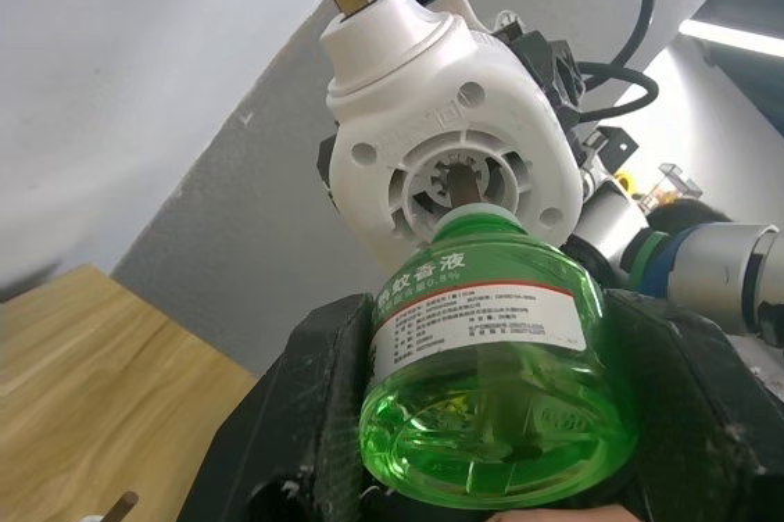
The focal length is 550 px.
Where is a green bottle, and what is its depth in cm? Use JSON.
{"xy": [487, 374], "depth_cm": 7.4}
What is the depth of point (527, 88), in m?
0.116
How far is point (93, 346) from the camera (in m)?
0.413
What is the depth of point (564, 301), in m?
0.083
